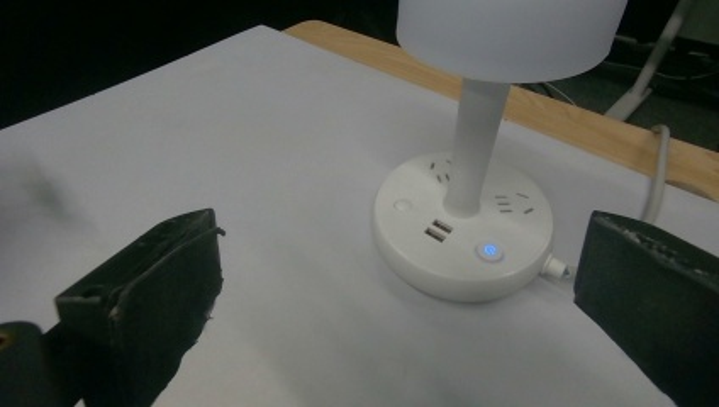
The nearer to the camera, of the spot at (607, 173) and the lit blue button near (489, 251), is the lit blue button near (489, 251).
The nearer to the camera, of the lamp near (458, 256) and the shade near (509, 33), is the shade.
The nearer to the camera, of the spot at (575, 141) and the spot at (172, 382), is the spot at (172, 382).
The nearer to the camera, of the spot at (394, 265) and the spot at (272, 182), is the spot at (394, 265).
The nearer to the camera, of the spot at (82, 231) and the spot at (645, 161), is the spot at (82, 231).
